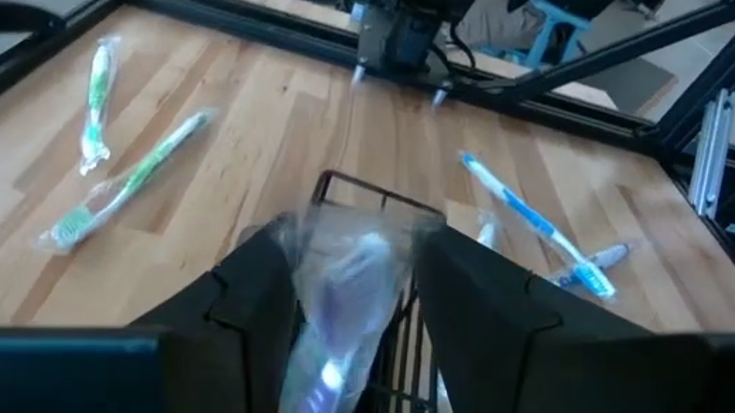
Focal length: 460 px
How far is the green toothbrush at [95, 152] from my fingertips? Roughly is fine. Don't use digits.
three hundred eight millimetres
Up or down, going by the wrist camera, to point the end effector at the plastic-wrapped toothbrush at [588, 273]?
down
What is the depth gap between the gripper fingertips and the plastic-wrapped toothbrush at [588, 273], along the approach direction only? Roughly is fine. Don't use digits.
two hundred twenty-five millimetres
